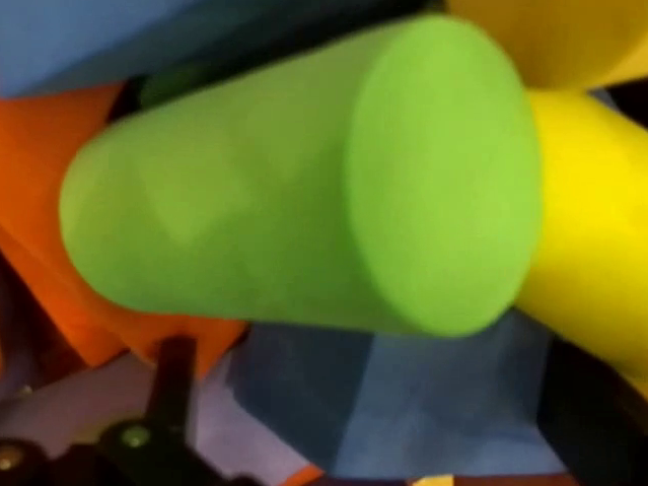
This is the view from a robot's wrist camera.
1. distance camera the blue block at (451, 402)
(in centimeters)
Depth: 15.7 centimeters.
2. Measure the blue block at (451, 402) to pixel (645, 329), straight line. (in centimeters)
Just about 4.3 centimeters.
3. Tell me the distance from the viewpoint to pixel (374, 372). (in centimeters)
The depth is 14.7 centimeters.
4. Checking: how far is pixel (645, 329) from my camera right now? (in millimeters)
I'd say 128 millimeters.
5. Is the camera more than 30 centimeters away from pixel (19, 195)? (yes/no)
no
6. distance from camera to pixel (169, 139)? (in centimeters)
Maybe 11.6 centimeters.
